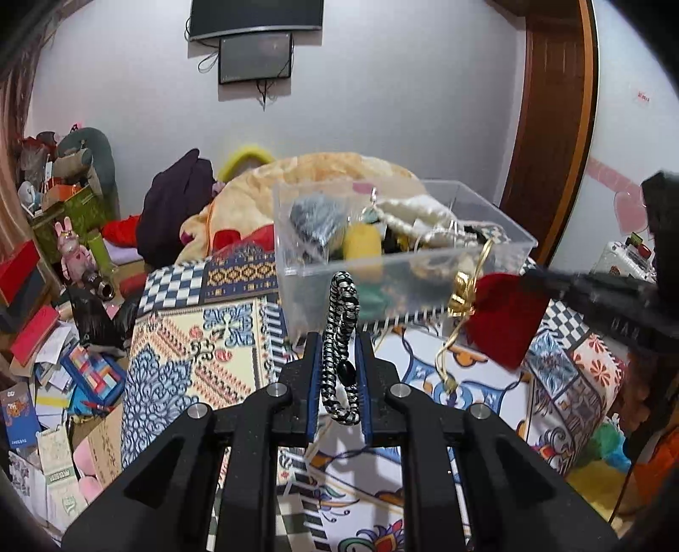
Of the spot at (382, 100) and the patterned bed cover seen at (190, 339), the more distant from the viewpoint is the spot at (382, 100).
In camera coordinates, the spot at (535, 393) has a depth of 16.3 centimetres.
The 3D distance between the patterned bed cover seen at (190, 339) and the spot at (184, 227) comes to 52.7 centimetres.
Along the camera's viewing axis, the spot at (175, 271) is 27.8 centimetres out.
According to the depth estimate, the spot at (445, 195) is 33.9 centimetres from the camera.
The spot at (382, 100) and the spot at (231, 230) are 137.0 centimetres apart.
